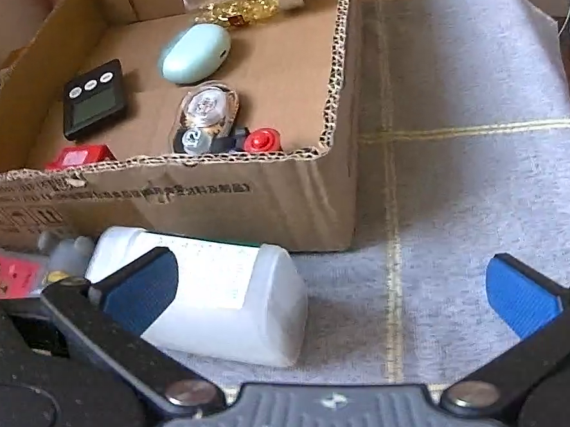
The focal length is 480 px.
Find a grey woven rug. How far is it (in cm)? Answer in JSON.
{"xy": [480, 102], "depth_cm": 29.7}
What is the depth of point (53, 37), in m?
0.34
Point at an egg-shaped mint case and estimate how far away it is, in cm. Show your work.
Location: (195, 52)
Endpoints: (163, 77), (227, 31)
Apparent span = sqrt((227 - 163)**2 + (77 - 31)**2) = 79 px
Actual span ~ 5.8 cm
Distance = focal length * actual span / apparent span = 480 * 5.8 / 79 = 35.2 cm
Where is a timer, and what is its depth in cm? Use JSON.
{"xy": [92, 97], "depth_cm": 32.0}
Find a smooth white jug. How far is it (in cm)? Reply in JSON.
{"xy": [215, 295], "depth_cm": 16.6}
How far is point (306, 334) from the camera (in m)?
0.21
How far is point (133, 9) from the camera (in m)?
0.41
